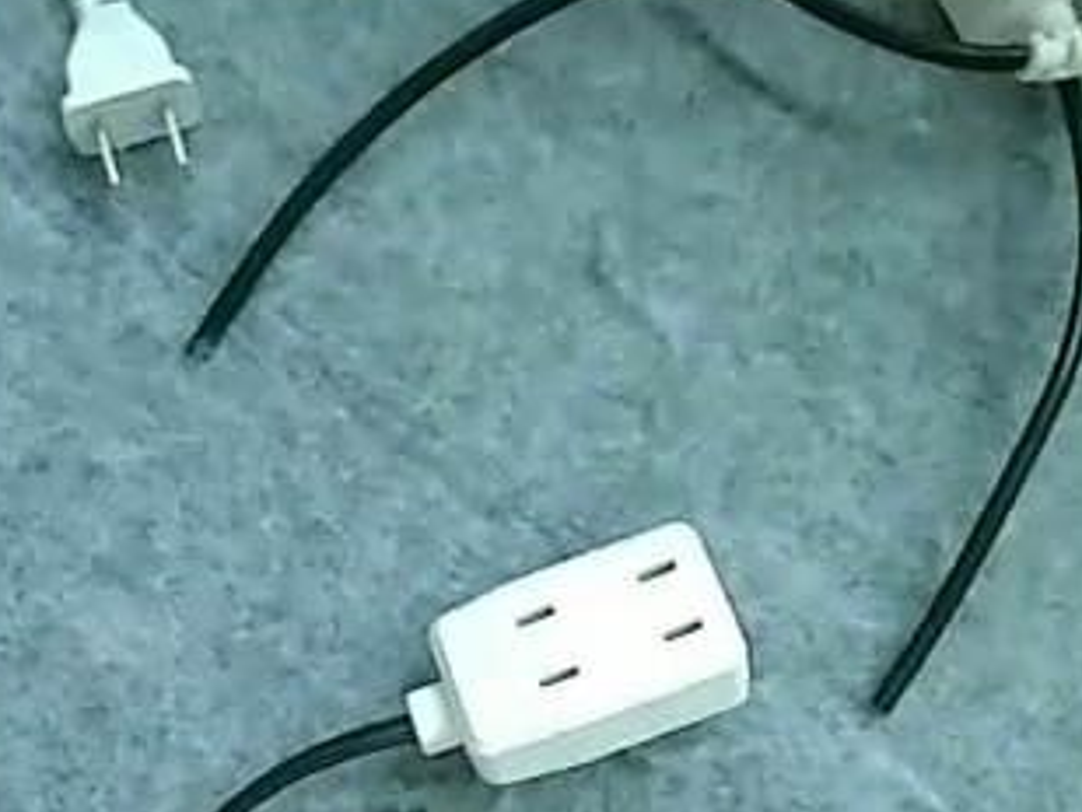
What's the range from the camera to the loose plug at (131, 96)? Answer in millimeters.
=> 279
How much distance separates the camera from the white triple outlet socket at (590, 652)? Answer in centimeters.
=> 25.4
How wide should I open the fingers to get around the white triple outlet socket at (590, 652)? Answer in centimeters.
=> 3.2
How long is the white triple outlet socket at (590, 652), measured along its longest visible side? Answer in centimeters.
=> 5.5
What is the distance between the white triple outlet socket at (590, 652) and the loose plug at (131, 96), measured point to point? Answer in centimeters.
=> 12.8
